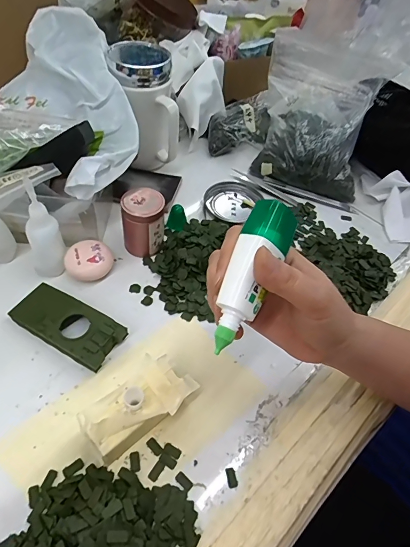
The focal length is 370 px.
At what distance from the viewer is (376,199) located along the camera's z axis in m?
0.52

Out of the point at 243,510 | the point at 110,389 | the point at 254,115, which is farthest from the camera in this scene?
the point at 254,115

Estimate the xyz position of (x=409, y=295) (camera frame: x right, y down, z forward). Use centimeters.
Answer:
(22.8, 2.4, 41.3)

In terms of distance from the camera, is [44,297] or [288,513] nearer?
[288,513]

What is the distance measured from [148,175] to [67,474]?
1.182 ft

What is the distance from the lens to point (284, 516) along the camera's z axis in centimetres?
27.6

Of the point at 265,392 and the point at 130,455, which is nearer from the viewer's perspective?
the point at 130,455

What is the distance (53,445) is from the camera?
292 mm

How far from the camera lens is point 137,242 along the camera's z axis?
0.41m

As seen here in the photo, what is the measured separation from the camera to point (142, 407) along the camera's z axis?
0.28 meters

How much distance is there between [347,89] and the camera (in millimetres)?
495

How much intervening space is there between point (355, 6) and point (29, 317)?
888 mm

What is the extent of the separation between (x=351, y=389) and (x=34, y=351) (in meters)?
0.29

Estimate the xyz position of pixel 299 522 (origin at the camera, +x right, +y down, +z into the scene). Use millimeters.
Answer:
(70, 186, 278)

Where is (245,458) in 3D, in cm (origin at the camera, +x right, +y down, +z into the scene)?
(3.3, 15.0, 30.1)

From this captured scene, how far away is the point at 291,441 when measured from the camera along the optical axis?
312 millimetres

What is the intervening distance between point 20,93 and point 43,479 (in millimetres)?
387

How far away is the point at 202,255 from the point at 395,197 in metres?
0.29

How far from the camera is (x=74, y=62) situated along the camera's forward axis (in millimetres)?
420

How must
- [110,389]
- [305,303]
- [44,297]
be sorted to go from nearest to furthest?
1. [305,303]
2. [110,389]
3. [44,297]

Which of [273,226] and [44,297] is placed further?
[44,297]

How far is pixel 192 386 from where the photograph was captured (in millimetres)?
301

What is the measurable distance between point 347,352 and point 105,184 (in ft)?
0.91
